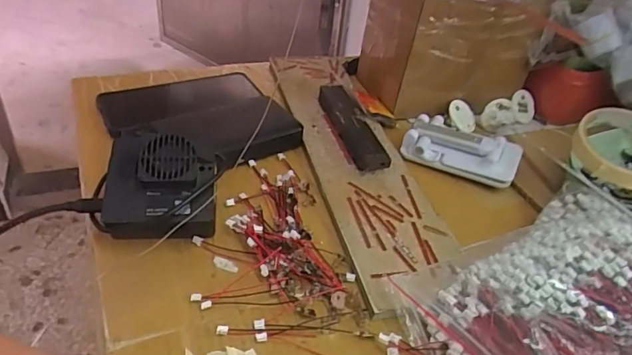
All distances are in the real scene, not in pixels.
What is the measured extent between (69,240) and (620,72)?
4.443 feet

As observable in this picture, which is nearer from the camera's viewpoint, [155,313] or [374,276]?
[155,313]

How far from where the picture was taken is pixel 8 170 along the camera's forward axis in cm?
142.3

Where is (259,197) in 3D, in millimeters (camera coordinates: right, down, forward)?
(-48, 17, 415)

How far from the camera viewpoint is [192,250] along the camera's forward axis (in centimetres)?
36.9

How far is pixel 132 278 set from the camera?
13.62 inches

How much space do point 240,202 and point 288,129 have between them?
0.100 m

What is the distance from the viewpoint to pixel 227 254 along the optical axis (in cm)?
36.6

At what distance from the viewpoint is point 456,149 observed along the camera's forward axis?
0.480 m

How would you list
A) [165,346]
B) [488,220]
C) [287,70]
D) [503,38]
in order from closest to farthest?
[165,346]
[488,220]
[503,38]
[287,70]

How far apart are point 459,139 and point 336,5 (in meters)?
2.346

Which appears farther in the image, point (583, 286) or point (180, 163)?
point (180, 163)

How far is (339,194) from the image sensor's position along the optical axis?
42.4cm

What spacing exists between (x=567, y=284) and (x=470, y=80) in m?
0.293

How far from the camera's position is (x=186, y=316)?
322mm

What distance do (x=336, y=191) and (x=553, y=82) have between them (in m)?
0.317

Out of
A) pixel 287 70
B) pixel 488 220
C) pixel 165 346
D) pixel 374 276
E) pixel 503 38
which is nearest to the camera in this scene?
pixel 165 346

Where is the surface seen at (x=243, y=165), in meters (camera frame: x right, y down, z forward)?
(-0.068, -0.012, 0.458)

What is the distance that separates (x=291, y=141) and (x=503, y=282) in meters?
0.241

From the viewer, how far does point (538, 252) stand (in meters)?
0.337

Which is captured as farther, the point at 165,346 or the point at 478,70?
the point at 478,70

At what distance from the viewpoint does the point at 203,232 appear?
0.375m

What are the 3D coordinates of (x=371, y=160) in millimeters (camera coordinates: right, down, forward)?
(50, -15, 438)
